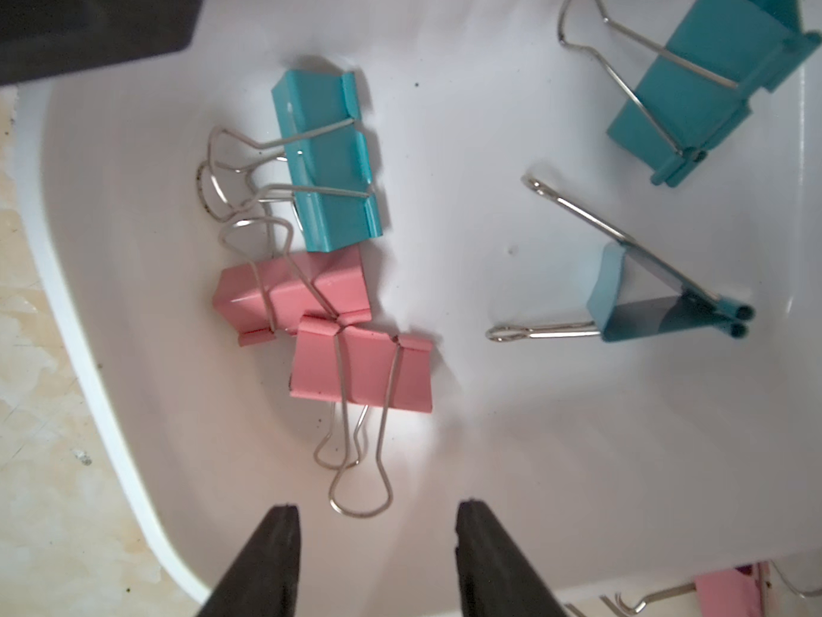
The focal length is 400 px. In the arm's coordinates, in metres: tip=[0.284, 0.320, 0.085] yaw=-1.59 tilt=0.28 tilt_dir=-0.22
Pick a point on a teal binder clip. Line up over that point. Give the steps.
Teal binder clip: pixel (740, 44)
Where the gripper would land: (364, 404)
Gap right in the image: about 0.091 m
Gap up in the image: about 0.110 m
Image right, in the arm's axes = (cos(yaw), sin(yaw)) = (cos(-1.59), sin(-1.59)) = (-0.019, -1.000)
Image up, in the arm's axes = (-sin(yaw), cos(yaw)) = (1.000, -0.019)
Move = gap right * image right + gap up * image up = 0.091 * (-0.019, -1.000) + 0.110 * (1.000, -0.019) = (0.108, -0.093) m
New position = tip + move = (0.284, 0.320) + (0.108, -0.093) = (0.392, 0.227) m
Length of the move = sqrt(0.108^2 + (-0.093)^2) = 0.143 m
Lined up already (within 0.02 m)? 0.143 >= 0.02, so no
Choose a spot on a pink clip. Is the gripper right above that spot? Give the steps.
Pink clip: pixel (366, 347)
Where the gripper would land: (364, 404)
Gap right in the image: about -0.001 m
Gap up in the image: about 0.027 m
Image right, in the arm's axes = (cos(yaw), sin(yaw)) = (cos(-1.59), sin(-1.59)) = (-0.019, -1.000)
Image up, in the arm's axes = (-sin(yaw), cos(yaw)) = (1.000, -0.019)
Move = gap right * image right + gap up * image up = -0.001 * (-0.019, -1.000) + 0.027 * (1.000, -0.019) = (0.027, 0.000) m
New position = tip + move = (0.284, 0.320) + (0.027, 0.000) = (0.311, 0.320) m
Length of the move = sqrt(0.027^2 + 0.000^2) = 0.027 m
Lined up (within 0.02 m)? 0.027 >= 0.02, so no
